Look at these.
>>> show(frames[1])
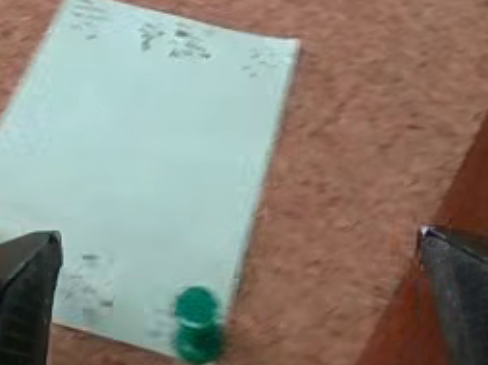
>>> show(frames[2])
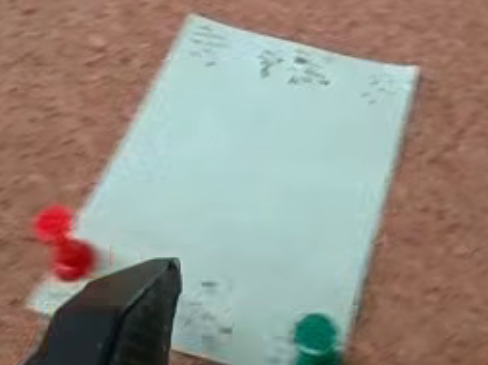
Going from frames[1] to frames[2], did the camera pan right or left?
left
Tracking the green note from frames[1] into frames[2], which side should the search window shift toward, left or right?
right
